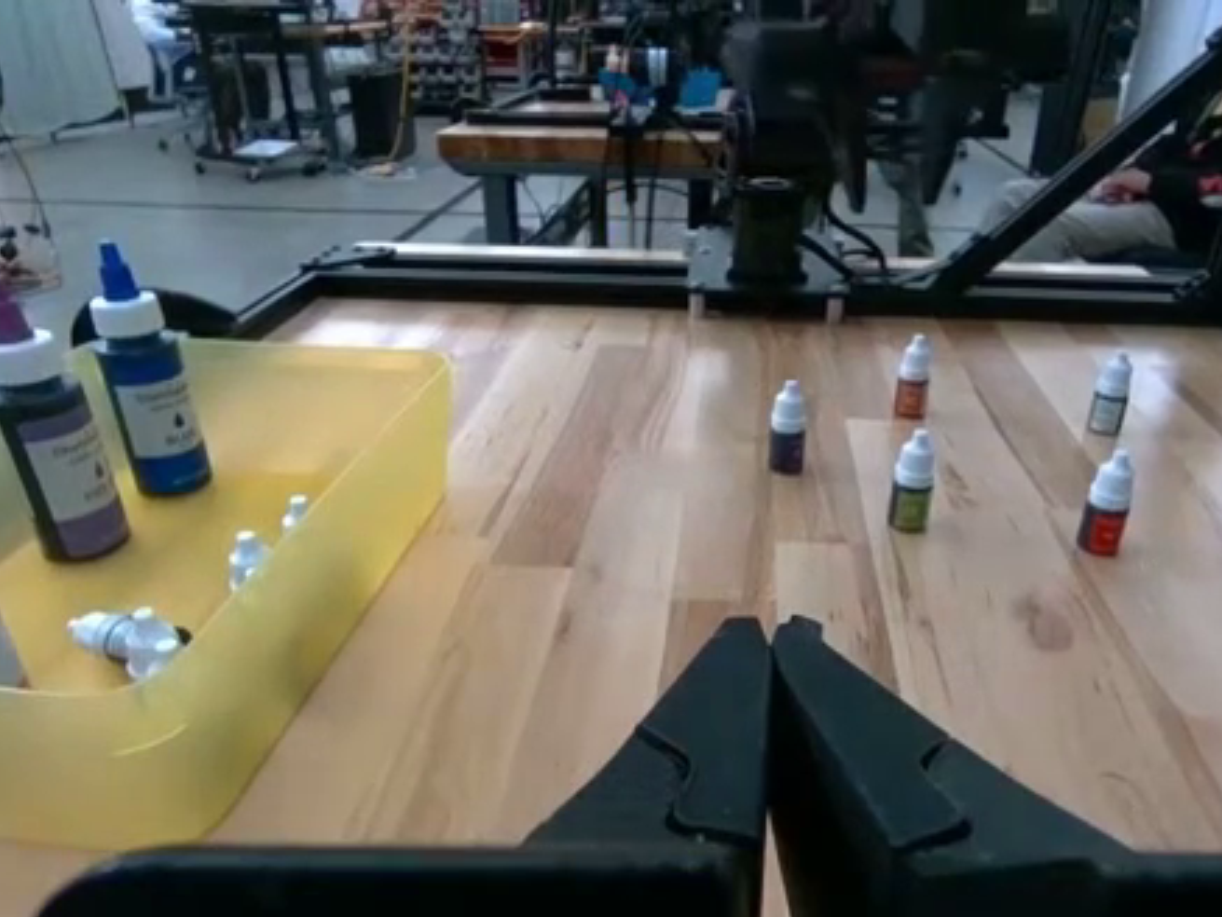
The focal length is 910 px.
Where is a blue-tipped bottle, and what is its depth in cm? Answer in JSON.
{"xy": [138, 348], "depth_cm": 41.2}
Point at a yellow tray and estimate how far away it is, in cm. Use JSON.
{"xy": [88, 759], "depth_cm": 24.4}
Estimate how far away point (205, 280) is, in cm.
300.8
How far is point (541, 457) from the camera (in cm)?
50.2
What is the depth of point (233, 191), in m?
4.179
